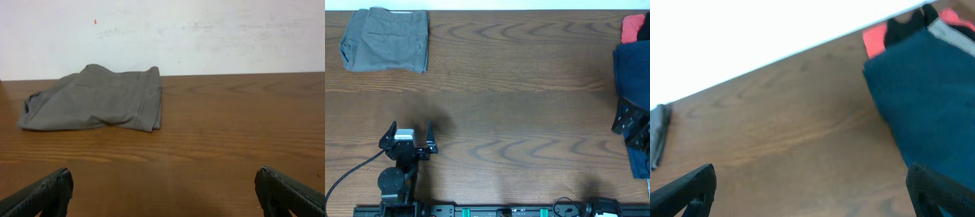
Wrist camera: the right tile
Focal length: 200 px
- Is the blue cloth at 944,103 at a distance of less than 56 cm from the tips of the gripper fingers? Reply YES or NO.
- YES.
